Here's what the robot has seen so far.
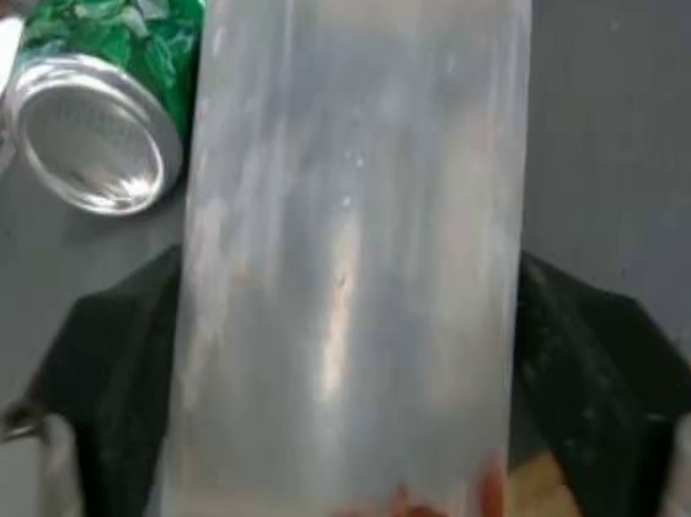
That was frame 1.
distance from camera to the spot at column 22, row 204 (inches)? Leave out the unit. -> 10.3
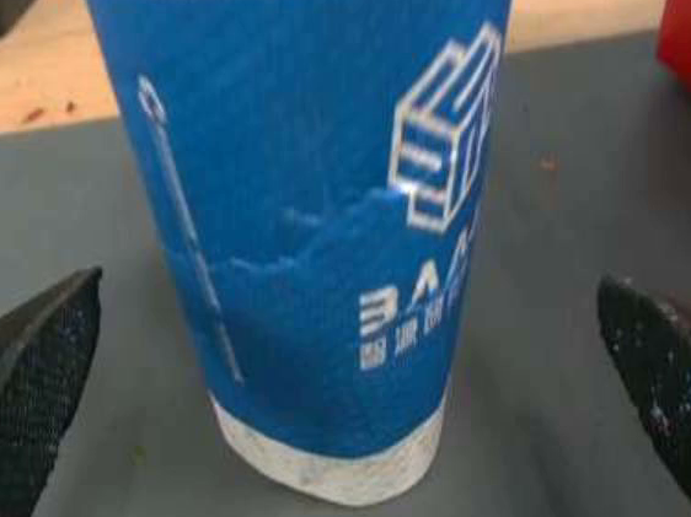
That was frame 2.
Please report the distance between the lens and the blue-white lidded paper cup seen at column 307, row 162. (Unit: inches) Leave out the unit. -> 3.5
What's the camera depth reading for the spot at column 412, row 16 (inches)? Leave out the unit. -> 3.2
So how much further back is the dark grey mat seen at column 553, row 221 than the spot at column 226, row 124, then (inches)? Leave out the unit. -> 4.7
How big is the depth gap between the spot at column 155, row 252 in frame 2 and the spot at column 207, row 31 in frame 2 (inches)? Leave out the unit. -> 5.5
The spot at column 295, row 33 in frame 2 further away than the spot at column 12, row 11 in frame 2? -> no
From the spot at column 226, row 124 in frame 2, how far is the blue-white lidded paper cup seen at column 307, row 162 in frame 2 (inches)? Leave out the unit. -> 0.5
